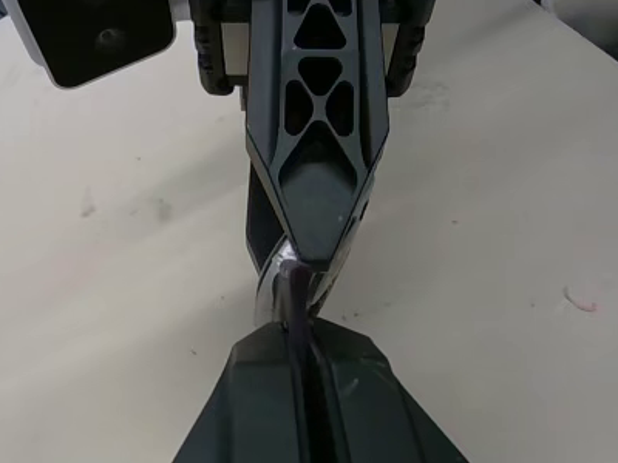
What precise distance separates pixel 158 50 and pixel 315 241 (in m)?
0.110

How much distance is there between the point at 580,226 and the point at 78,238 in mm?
237

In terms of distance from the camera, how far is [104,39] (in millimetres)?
183

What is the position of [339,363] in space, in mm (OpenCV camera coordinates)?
(4, 17, 75)

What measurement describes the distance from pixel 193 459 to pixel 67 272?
0.856 ft

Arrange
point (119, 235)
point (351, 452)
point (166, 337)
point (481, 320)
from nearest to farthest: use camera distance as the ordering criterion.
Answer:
point (351, 452) → point (481, 320) → point (166, 337) → point (119, 235)

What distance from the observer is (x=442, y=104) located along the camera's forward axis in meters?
0.281

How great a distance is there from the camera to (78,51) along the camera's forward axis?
0.181 meters

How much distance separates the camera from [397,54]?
168mm

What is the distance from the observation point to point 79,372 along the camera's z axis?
254 millimetres

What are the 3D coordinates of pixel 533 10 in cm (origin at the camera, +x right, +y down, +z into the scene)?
(10.4, -10.3, 30.1)

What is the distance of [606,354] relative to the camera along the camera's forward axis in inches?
7.30

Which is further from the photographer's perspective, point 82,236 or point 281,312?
point 82,236

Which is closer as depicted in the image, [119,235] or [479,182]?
[479,182]

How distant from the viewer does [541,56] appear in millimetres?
279

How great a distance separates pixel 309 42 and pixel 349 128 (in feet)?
0.086

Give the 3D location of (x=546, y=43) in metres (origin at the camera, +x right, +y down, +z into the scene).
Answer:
(0.103, -0.082, 0.283)

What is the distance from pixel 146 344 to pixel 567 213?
0.171 meters

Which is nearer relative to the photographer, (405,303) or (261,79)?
(261,79)

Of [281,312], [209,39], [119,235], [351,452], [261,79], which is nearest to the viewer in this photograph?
[351,452]

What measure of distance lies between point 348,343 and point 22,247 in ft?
0.979

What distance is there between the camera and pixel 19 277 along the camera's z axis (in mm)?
313

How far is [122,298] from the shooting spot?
0.899 ft
